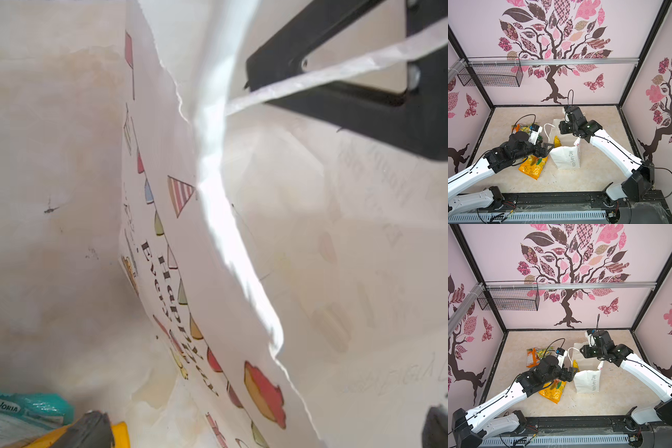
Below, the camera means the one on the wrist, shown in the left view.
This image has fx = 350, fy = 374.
3D dist the point at (97, 93) to the point at (99, 80) = 23 mm.
3D dist the point at (105, 74) to the point at (11, 17) = 126 mm.
3D dist the point at (425, 95) to the point at (45, 58) = 474 mm.
